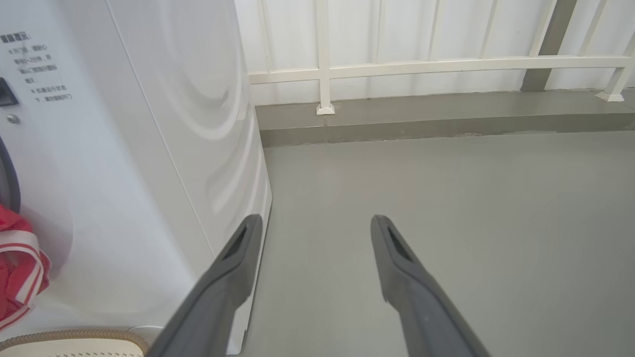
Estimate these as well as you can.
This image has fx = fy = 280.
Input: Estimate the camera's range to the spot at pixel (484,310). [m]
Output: 0.50 m from the camera.
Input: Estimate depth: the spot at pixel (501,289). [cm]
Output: I'd estimate 53 cm.
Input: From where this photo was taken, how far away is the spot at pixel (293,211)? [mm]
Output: Looks like 745 mm.
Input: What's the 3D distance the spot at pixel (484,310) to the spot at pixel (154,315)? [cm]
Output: Roughly 54 cm in a straight line.
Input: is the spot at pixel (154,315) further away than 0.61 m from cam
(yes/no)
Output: No.
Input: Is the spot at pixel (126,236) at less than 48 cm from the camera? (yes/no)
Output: Yes.
